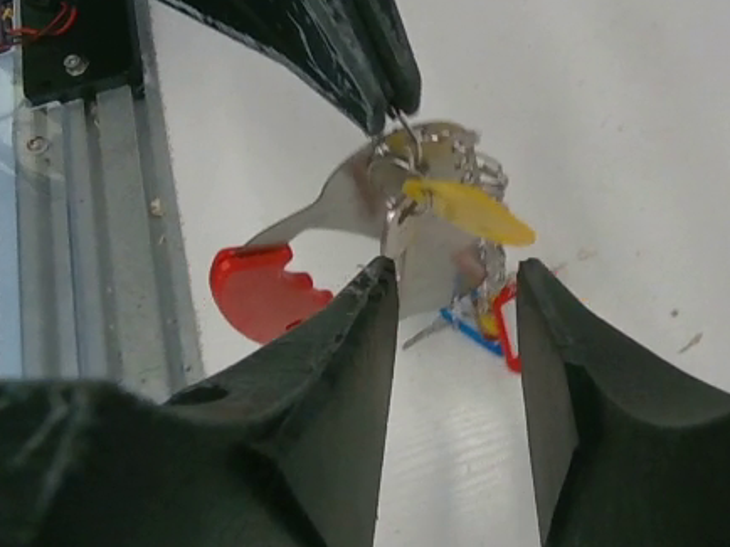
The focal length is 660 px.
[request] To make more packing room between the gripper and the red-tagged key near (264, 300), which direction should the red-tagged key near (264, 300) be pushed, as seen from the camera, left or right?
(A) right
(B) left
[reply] B
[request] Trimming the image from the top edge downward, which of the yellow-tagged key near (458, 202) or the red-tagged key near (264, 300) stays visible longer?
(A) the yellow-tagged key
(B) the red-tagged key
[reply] B
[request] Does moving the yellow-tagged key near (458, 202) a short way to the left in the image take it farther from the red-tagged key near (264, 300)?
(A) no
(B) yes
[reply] A
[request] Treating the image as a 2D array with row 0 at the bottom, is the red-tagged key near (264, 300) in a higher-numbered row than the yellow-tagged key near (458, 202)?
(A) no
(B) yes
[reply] A
